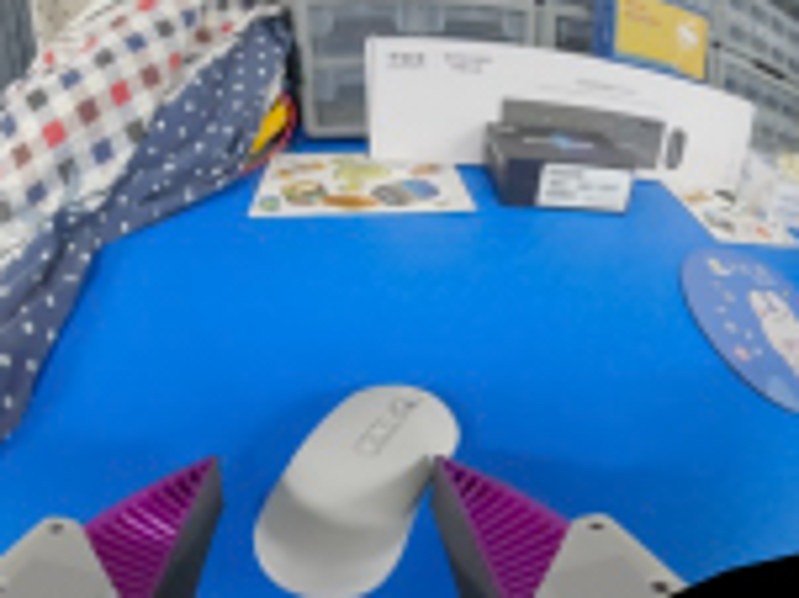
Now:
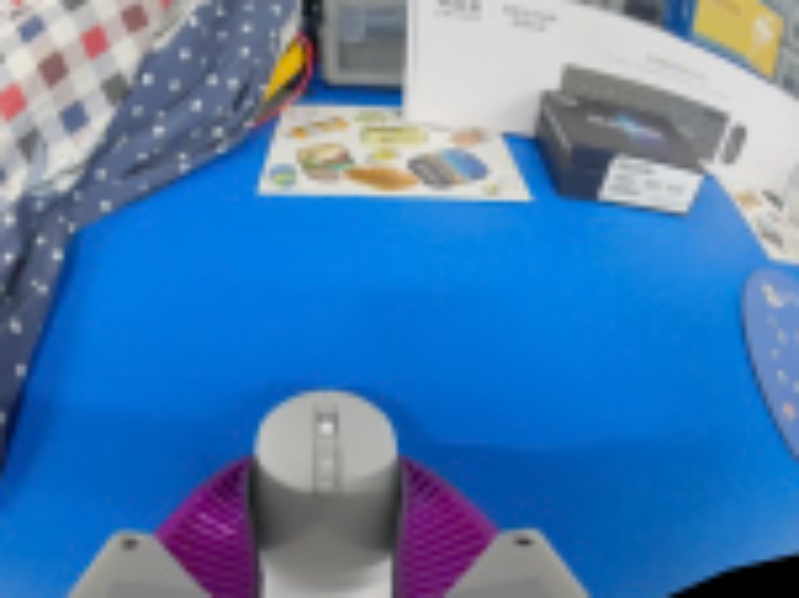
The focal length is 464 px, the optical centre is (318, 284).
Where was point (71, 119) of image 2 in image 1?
[100, 152]
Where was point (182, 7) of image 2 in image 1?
[187, 70]
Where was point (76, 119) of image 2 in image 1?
[104, 152]
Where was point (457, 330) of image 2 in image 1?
[405, 297]
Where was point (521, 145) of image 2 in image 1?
[471, 172]
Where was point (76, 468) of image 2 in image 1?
[92, 402]
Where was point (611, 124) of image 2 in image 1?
[544, 141]
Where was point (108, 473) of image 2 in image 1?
[118, 403]
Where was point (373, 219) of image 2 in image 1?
[340, 229]
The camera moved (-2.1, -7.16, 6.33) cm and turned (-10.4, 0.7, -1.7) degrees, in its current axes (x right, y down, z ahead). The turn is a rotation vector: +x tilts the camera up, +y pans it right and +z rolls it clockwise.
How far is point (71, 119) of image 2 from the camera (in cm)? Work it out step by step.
Same point in image 1: (100, 152)
Lens distortion: too large to triangulate
Depth ≈ 27.3 cm
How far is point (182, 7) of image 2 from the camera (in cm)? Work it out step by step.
Same point in image 1: (187, 70)
Lens distortion: too large to triangulate
Depth ≈ 30.4 cm
